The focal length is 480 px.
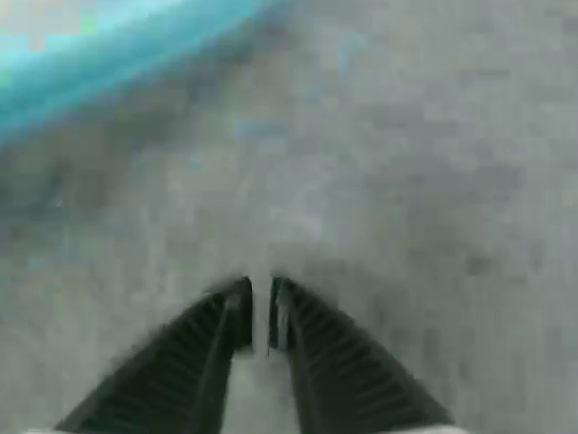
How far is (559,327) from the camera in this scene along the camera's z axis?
0.564ft

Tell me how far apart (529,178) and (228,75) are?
13.4cm

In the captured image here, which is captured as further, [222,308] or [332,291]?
[332,291]

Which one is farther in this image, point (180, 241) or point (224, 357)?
point (180, 241)

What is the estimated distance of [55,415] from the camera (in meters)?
0.146

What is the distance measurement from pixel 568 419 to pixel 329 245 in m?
0.100

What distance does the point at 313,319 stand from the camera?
0.378ft

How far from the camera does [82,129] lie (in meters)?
0.174

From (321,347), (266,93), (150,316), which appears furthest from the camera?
(266,93)

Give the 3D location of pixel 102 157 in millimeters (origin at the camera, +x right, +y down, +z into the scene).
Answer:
(-67, -21, 175)

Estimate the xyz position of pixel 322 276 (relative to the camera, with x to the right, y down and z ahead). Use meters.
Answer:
(0.011, 0.020, 0.167)

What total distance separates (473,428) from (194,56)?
0.554 ft

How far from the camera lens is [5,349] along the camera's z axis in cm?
15.2

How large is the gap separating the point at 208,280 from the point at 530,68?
182 mm

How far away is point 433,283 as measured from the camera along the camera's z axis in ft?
0.560

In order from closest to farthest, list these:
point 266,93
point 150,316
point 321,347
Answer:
point 321,347 < point 150,316 < point 266,93

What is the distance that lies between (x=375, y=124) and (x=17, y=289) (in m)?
0.147

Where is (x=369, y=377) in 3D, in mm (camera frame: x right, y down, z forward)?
(16, 31, 94)

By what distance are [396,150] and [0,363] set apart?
0.161 m

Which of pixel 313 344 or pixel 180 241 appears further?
pixel 180 241

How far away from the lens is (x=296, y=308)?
0.394 ft

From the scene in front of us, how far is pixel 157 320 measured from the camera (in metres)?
0.153

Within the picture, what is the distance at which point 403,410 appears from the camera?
85mm
